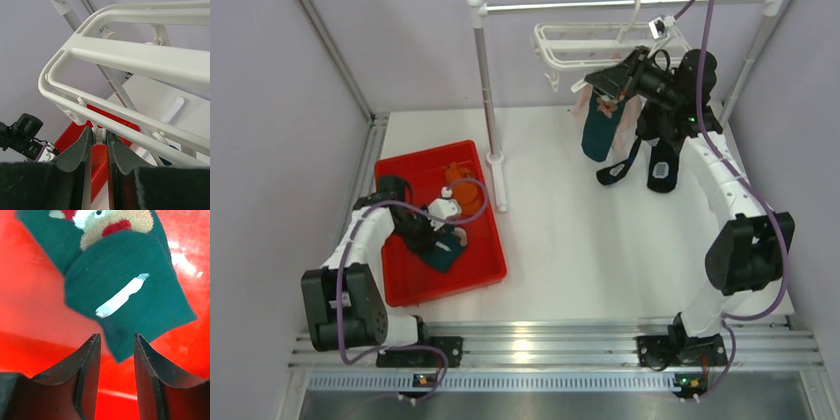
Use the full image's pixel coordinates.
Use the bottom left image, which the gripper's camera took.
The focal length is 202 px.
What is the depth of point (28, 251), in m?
0.17
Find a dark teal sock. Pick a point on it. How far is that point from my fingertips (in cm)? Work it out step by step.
Where the fingertips would meet: at (116, 339), depth ≈ 14.9 cm
Dark teal sock: at (146, 306), depth ≈ 15.6 cm
Ahead = object depth - fingertip depth = 15.6 - 14.9 = 0.7 cm
Right of the fingertips ≈ 2.3 cm
Down from the fingertips ≈ -2.5 cm
Total distance = sqrt(ahead^2 + right^2 + down^2) = sqrt(0.7^2 + 2.3^2 + (-2.5)^2) = 3.5 cm
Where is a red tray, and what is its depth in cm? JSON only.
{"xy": [9, 293], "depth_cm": 18.0}
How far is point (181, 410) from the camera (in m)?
0.04
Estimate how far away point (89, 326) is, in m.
0.19
